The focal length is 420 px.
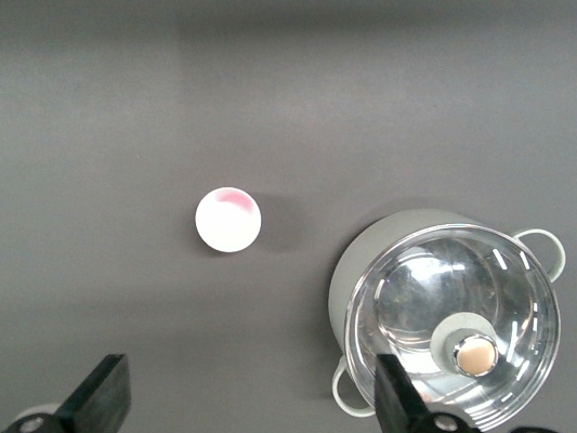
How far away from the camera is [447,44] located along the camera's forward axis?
1.846 ft

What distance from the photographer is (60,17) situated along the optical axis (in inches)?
21.06

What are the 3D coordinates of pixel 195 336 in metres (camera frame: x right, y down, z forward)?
(-0.133, 0.171, 0.592)

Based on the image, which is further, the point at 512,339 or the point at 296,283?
the point at 296,283

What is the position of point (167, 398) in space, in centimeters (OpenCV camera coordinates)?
(-17.8, 26.7, 60.0)

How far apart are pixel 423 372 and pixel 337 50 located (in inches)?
17.15

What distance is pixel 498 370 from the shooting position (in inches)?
19.63

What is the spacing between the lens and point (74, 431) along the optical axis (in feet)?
0.36

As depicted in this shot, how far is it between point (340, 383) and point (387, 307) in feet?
0.42

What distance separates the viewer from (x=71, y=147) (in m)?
0.55

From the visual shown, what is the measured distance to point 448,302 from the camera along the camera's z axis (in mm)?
547

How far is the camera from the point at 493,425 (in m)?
0.48

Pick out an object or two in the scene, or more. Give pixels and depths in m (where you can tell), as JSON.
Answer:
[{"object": "cup", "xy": [227, 220], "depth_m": 0.535}, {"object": "round knob", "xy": [474, 351], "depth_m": 0.410}, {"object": "gray pot", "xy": [442, 323]}]

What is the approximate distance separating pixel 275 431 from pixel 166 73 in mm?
532

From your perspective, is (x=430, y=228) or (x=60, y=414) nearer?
(x=60, y=414)

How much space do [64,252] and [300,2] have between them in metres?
0.47

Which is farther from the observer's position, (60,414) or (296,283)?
(296,283)

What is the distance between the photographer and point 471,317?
43.3cm
